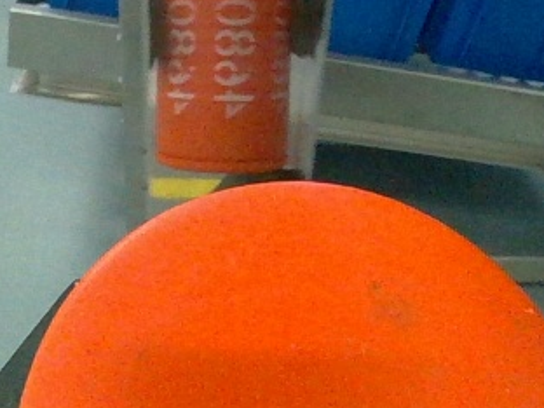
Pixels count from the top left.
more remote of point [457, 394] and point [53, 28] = point [53, 28]
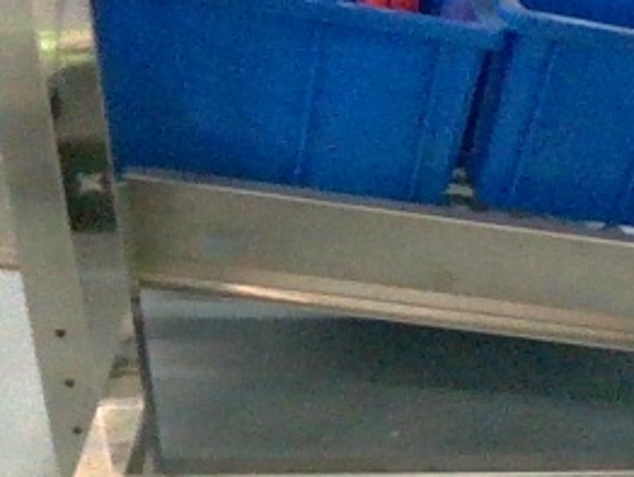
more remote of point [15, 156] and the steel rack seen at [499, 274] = steel rack seen at [499, 274]
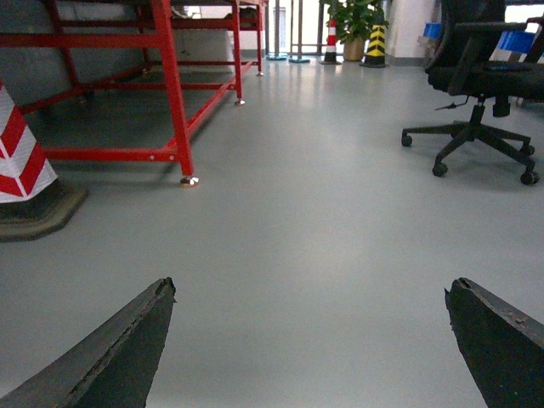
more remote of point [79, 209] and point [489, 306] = point [79, 209]
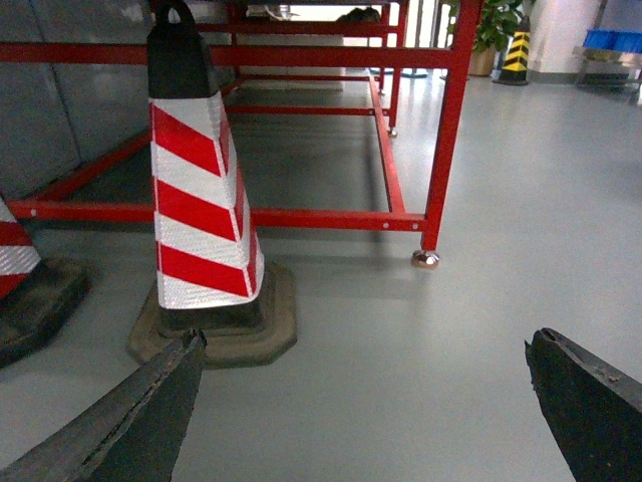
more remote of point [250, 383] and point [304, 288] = point [304, 288]
